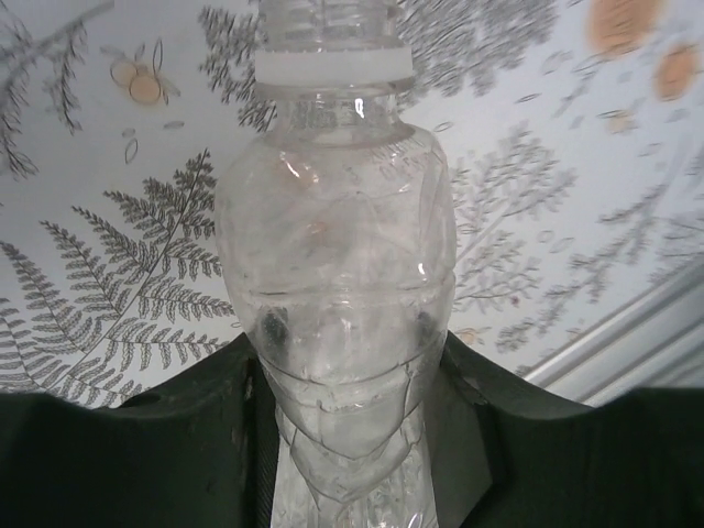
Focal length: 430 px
Pixel (330, 387) is at a depth of 77 mm.
The distance between the lens and pixel (660, 267) is 223 mm.
From where the picture was taken, pixel (480, 362) is about 96 mm away.
The front-to-back separation from pixel (655, 475) back to pixel (492, 465) is 29 mm.
Of pixel (109, 480) and pixel (168, 319), the camera is farther from pixel (168, 319).
